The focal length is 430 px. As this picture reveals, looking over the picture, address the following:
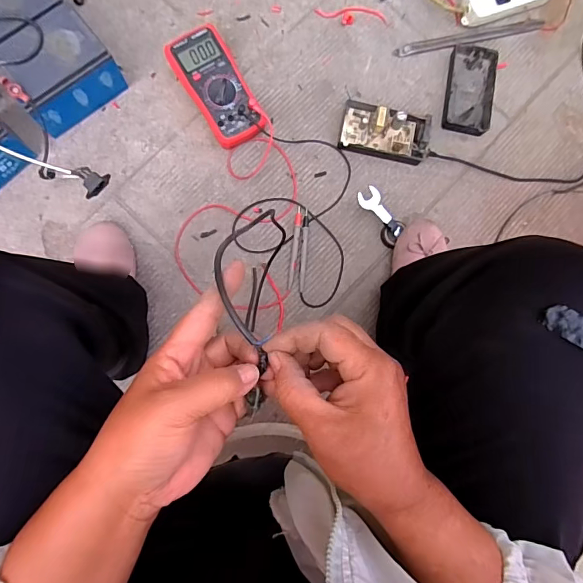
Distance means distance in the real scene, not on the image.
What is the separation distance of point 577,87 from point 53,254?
97.1 cm

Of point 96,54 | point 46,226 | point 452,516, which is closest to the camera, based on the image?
point 452,516

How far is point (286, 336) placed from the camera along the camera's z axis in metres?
0.28

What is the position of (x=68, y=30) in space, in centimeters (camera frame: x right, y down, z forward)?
(-32.5, -38.0, 63.6)

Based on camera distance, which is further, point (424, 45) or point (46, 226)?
point (424, 45)

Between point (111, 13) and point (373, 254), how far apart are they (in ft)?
2.00

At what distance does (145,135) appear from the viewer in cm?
73.2

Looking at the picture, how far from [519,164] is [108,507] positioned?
0.81 metres

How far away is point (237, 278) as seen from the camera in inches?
11.78

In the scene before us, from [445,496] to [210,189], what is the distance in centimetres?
60.2

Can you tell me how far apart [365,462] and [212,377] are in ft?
0.34

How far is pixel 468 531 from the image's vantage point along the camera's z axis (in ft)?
0.83

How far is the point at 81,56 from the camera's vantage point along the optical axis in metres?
0.63

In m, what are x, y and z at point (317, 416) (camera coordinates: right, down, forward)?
(0.015, 0.075, 0.255)

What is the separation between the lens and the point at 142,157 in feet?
2.38

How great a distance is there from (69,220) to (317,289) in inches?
16.52

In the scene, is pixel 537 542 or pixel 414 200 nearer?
pixel 537 542

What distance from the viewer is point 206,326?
0.29 m

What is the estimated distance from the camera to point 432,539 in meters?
0.24

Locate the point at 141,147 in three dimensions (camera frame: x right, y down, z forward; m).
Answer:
(-0.252, -0.242, 0.729)

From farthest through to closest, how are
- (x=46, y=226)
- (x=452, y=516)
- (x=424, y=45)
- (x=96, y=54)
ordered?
(x=424, y=45) > (x=46, y=226) > (x=96, y=54) > (x=452, y=516)

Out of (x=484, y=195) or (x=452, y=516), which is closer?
(x=452, y=516)

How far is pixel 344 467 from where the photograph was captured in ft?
0.82
